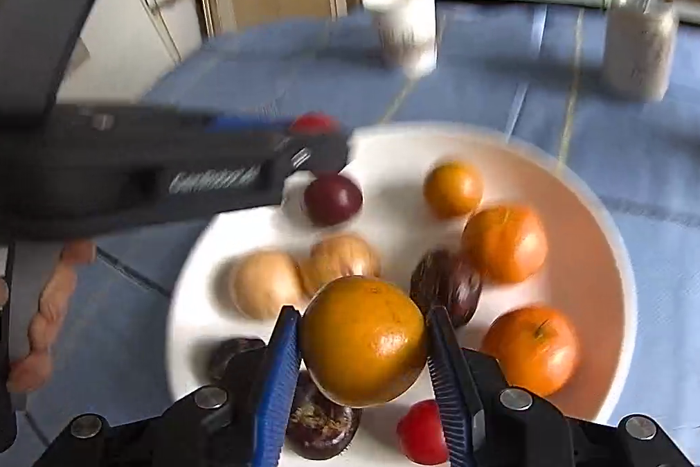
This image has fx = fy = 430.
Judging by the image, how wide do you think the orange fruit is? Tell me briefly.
Roughly 3.4 cm.
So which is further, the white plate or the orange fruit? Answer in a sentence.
The white plate is farther.
